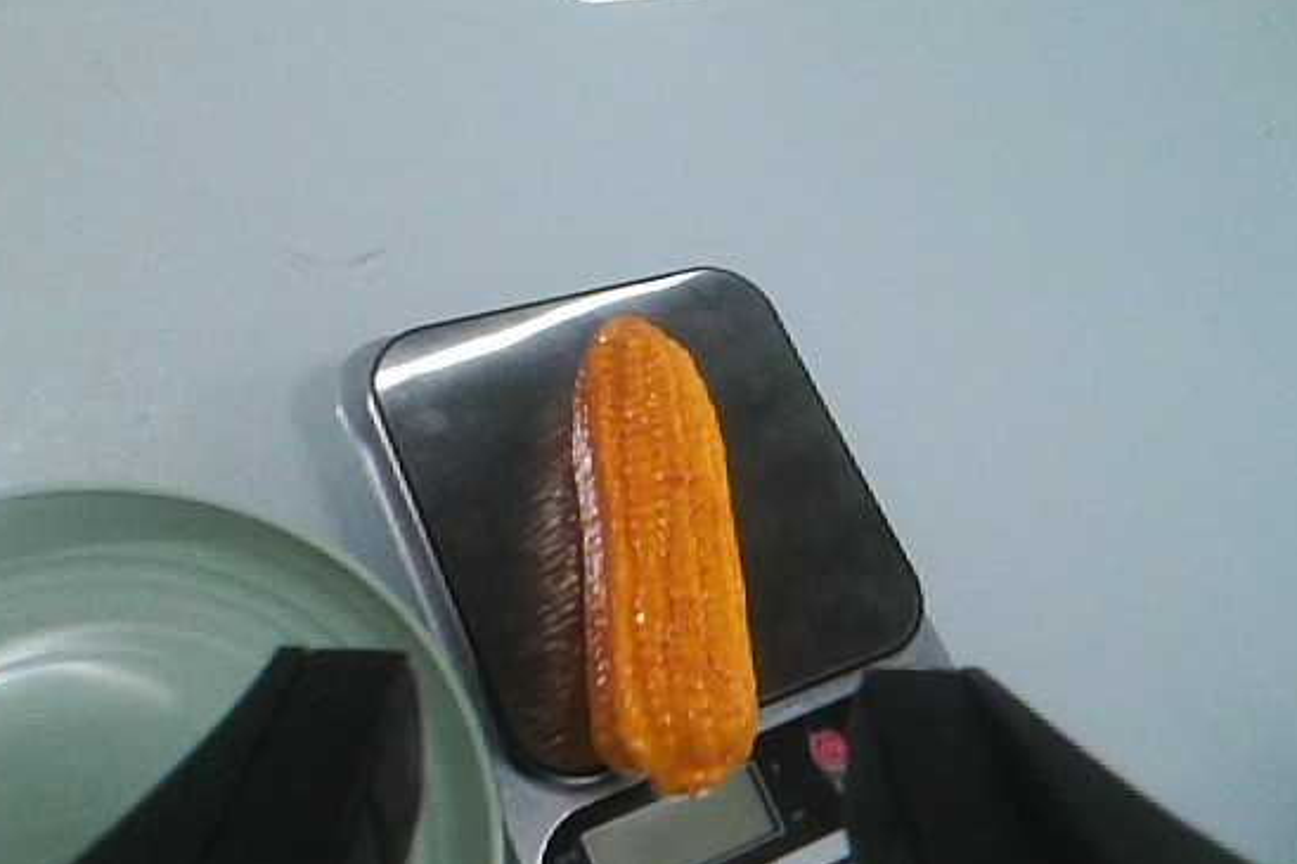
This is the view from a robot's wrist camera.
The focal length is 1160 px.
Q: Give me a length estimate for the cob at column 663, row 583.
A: About 131 millimeters
